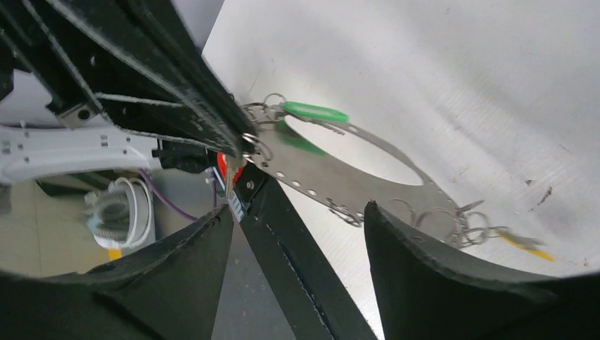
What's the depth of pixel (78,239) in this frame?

249.4cm

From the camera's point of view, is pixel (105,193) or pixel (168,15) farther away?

pixel (105,193)

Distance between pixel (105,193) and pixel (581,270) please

95.1cm

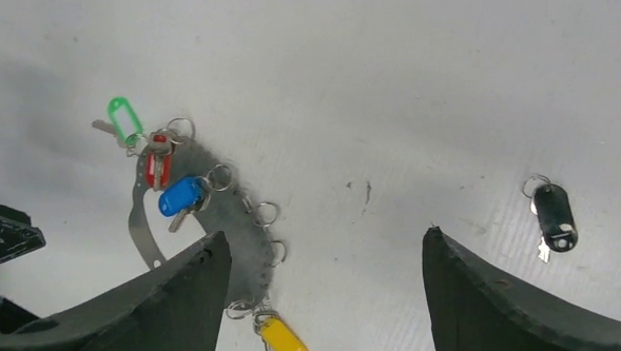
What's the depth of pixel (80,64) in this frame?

44.3cm

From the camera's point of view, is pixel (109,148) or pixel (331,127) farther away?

pixel (109,148)

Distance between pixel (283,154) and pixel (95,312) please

29.9cm

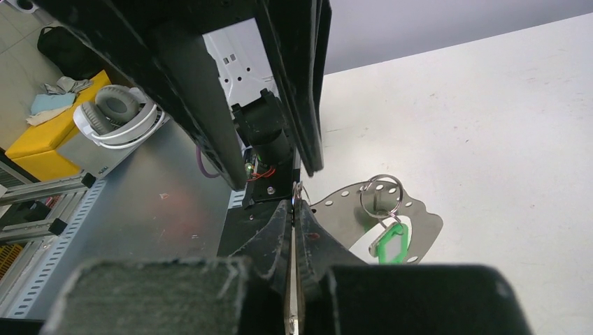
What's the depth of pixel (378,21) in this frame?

71.0cm

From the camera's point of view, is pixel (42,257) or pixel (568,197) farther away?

pixel (42,257)

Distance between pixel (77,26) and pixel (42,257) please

68.9cm

